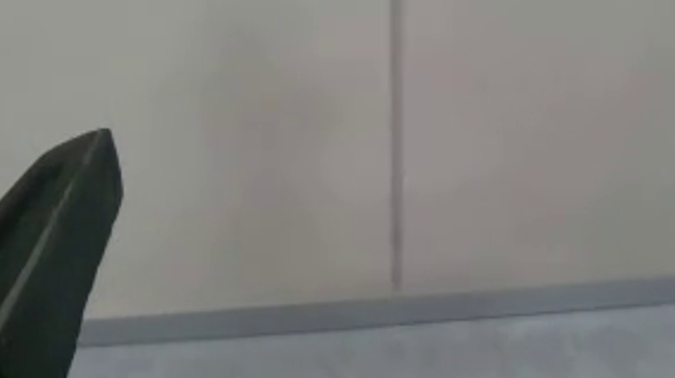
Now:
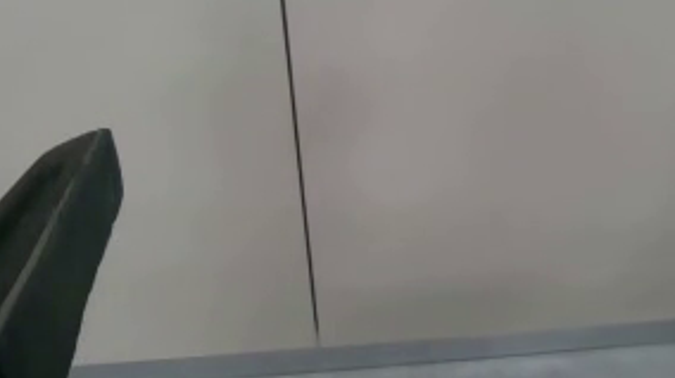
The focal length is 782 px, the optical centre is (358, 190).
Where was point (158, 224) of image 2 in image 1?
[260, 173]
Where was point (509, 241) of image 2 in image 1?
[582, 193]
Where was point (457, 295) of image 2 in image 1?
[529, 247]
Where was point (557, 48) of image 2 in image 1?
[640, 4]
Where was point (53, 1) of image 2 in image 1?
out of view
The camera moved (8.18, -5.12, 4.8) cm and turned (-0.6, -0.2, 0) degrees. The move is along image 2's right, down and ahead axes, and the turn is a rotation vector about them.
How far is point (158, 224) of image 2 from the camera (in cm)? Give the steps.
Same point in image 1: (260, 173)
Lens distortion: small
With the camera's turn undone = (260, 173) rotated by (0.6, 0.2, 0) degrees = (263, 165)
Shift in x = 263 - 158 = 105 px
Pixels from centre = 263 - 358 = -95 px
Depth = (focal length * move right - pixels from centre * move ahead) / shift = (782 * 8.18 - (-95) * 4.8) / 105 = (6396.76 - (-456)) / 105 = 6852.76 / 105 = 65.3 cm
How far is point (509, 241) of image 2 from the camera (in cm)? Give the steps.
Same point in image 1: (582, 193)
Lens distortion: small
With the camera's turn undone = (582, 193) rotated by (0.6, 0.2, 0) degrees = (585, 185)
Shift in x = 585 - 509 = 76 px
Pixels from centre = 585 - 358 = 227 px
Depth = (focal length * move right - pixels from centre * move ahead) / shift = (782 * 8.18 - 227 * 4.8) / 76 = (6396.76 - 1089.6) / 76 = 5307.16 / 76 = 69.8 cm
